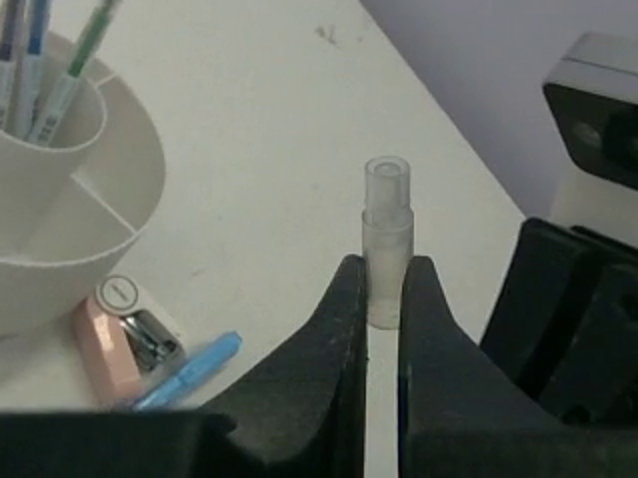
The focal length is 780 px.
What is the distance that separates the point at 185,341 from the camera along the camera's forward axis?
460 mm

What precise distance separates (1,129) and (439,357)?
337mm

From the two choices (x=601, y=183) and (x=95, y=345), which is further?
(x=95, y=345)

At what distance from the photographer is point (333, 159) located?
2.191 ft

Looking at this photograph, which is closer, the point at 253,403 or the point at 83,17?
the point at 253,403

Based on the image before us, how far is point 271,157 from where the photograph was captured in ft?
2.051

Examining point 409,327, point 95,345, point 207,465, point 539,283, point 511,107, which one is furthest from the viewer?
point 511,107

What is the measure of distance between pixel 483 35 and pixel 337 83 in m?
0.194

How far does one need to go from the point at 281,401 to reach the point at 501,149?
0.795 meters

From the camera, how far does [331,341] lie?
0.103m

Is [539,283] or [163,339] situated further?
[163,339]

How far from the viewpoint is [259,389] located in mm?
89

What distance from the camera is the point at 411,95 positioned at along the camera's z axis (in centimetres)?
80.2

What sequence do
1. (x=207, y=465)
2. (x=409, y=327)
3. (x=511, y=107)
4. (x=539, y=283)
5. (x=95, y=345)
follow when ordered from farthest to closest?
(x=511, y=107)
(x=95, y=345)
(x=539, y=283)
(x=409, y=327)
(x=207, y=465)

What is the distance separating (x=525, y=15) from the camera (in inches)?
30.93

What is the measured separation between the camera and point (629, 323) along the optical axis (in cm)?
20.0

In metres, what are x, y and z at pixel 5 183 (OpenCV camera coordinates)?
(-0.139, -0.026, 0.369)

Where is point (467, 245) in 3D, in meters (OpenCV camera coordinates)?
(0.137, 0.005, 0.713)

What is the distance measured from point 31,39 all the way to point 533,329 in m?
0.272

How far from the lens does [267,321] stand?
20.97 inches

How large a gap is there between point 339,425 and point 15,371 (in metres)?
0.381

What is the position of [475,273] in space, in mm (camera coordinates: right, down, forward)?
(141, 30, 695)

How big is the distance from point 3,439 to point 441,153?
0.757 metres
